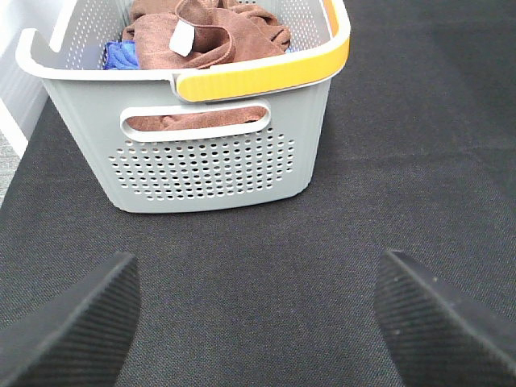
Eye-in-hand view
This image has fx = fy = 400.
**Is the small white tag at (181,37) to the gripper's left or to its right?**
Left, I think.

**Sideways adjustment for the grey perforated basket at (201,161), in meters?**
Probably 0.046 m to the left.

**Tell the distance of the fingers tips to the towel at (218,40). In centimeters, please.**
37.8 cm from the fingertips.

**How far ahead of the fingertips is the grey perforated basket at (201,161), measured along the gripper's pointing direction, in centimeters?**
That'd be 24.2 cm.

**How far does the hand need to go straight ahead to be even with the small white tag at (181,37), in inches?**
About 14.8 in.

